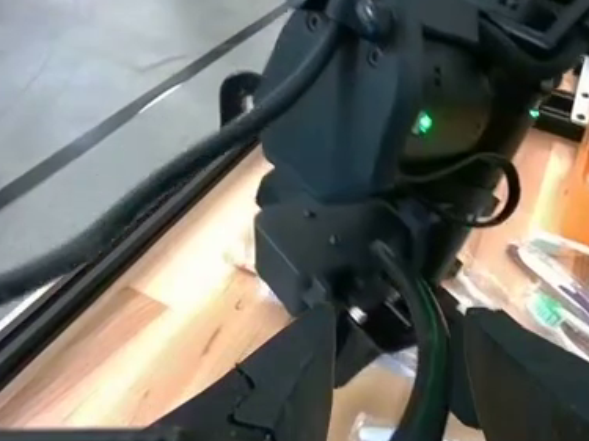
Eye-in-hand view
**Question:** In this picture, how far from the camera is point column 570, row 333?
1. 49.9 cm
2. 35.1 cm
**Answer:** 2.

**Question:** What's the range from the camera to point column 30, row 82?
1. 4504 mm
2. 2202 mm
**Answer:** 2.

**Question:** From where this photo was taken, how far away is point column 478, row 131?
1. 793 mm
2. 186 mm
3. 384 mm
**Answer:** 2.

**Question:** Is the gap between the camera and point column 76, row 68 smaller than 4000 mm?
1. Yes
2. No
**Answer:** 1.

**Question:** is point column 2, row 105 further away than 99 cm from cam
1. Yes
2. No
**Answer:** 1.

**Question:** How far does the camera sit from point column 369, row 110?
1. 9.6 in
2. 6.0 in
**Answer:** 2.

